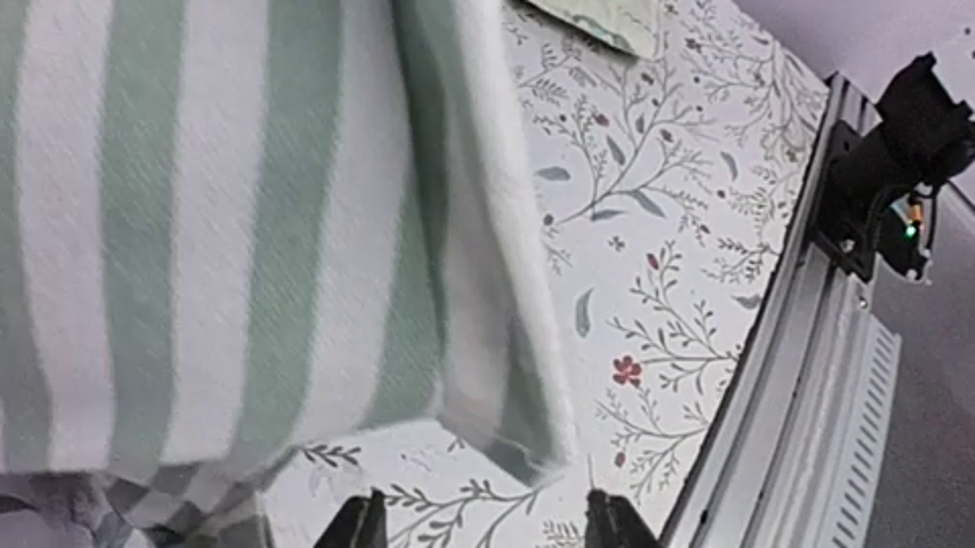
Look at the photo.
<question>If the camera pans right, will the fabric at pixel (x=187, y=185) drift toward the middle of the frame?</question>
<answer>No.</answer>
<question>If the fabric at pixel (x=187, y=185) must leave the photo by the nearest side, which way does it travel, right or left?</question>
<answer>Left.</answer>
